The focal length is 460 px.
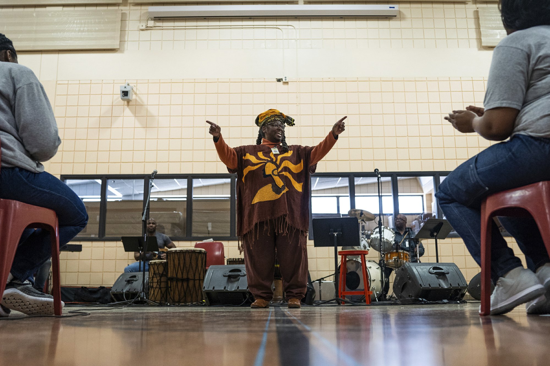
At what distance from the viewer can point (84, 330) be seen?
1.04 meters

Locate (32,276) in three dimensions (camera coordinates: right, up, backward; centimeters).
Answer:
(-114, -44, -217)

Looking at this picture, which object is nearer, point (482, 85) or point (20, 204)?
point (20, 204)

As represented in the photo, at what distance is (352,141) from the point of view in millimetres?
7473

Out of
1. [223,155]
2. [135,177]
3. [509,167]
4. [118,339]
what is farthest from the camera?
[135,177]

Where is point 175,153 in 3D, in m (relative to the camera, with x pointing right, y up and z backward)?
(-1.61, 0.48, -7.45)

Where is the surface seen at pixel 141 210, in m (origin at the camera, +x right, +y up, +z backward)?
(-2.13, -0.44, -7.33)

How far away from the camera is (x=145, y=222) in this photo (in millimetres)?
5145

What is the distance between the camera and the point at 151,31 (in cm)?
796

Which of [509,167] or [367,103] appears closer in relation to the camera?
[509,167]

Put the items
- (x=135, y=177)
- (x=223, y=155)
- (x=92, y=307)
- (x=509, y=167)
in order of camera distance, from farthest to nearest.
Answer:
1. (x=135, y=177)
2. (x=92, y=307)
3. (x=223, y=155)
4. (x=509, y=167)

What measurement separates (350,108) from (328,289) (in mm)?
3046

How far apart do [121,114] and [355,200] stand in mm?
4084

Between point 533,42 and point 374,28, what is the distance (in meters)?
6.88

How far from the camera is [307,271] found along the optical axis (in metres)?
3.26

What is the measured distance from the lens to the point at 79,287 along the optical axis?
21.9ft

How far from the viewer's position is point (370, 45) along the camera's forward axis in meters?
7.86

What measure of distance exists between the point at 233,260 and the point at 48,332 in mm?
4926

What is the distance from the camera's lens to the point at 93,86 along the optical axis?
7.73 meters

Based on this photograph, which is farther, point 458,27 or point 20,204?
point 458,27

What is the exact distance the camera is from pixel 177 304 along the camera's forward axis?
16.8ft

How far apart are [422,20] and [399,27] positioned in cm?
42

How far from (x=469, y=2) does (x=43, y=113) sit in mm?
8136
